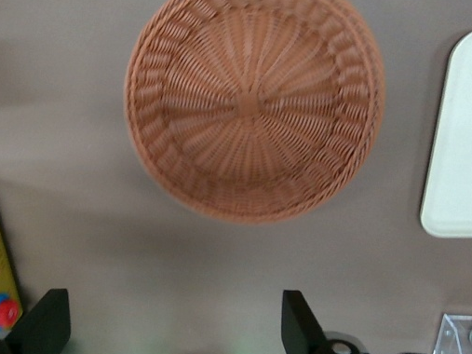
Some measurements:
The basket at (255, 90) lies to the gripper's right.
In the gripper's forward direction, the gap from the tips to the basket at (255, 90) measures 302 mm.
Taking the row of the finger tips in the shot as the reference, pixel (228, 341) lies below it.
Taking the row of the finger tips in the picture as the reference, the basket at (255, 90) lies above it.
